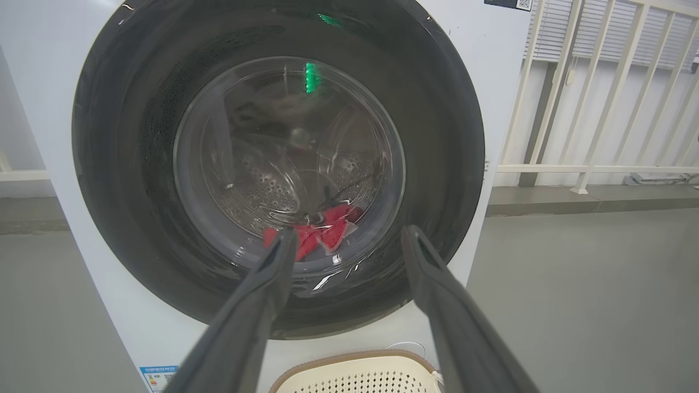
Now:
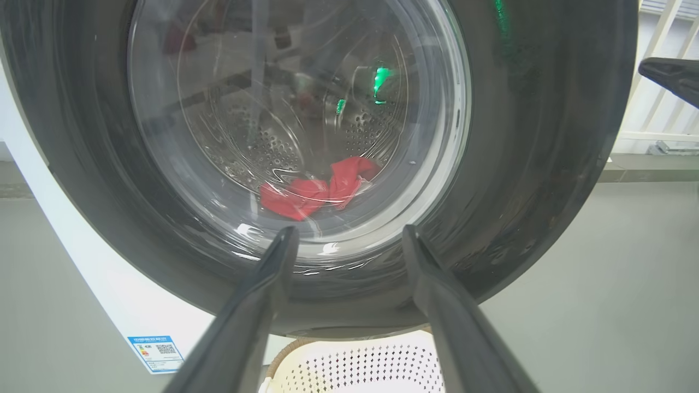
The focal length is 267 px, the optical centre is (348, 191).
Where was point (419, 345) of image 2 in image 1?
[404, 371]
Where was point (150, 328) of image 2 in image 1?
[161, 358]
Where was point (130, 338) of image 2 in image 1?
[141, 368]
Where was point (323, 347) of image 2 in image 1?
[316, 374]
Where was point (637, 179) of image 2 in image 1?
[613, 210]
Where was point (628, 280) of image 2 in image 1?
[603, 308]
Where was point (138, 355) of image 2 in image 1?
[147, 385]
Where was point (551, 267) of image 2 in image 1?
[531, 296]
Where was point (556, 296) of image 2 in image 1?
[534, 324]
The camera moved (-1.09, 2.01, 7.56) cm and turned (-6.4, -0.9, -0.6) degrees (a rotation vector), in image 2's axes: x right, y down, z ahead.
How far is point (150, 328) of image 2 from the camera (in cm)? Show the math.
Match in image 1: (161, 358)
Lens distortion: small
With the camera's turn undone = (161, 358) rotated by (6.4, 0.9, 0.6) degrees = (176, 316)
Disparity in x = 176 - 150 = 26 px
Pixels from centre = 176 - 348 = -172 px
Depth = (focal length * move right - pixels from centre * move ahead) / disparity = (267 * (-1.09) - (-172) * 7.56) / 26 = (-291.03 - (-1300.32)) / 26 = 1009.29 / 26 = 38.8 cm
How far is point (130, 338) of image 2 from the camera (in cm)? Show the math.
Match in image 1: (141, 368)
Lens distortion: too large to triangulate
Estimated depth ~ 39.0 cm
